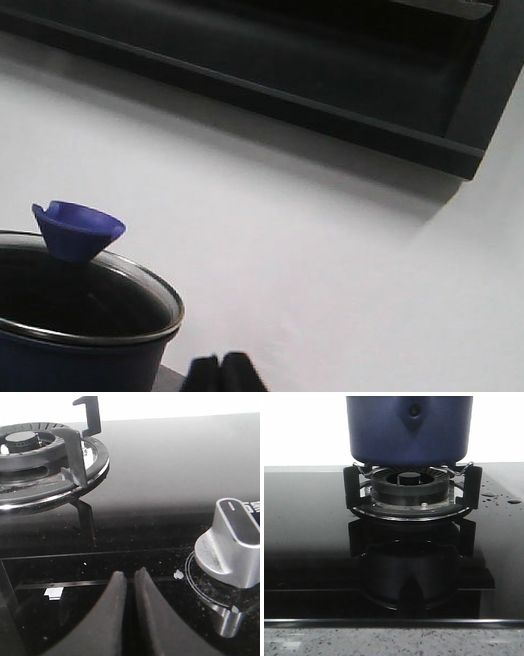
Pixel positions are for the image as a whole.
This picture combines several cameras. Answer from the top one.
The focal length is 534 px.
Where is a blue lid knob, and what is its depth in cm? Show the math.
Pixel: (77, 228)
Edges: (37, 222), (112, 244)
Size in the image = sqrt((112 - 37)^2 + (244 - 222)^2) = 78 px
Actual size ≈ 4.9 cm
Distance from the camera = focal length * actual size / size in the image = 534 * 4.9 / 78 = 33.5 cm
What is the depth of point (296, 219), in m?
0.556
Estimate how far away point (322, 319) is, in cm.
55.8
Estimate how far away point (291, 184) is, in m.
0.553
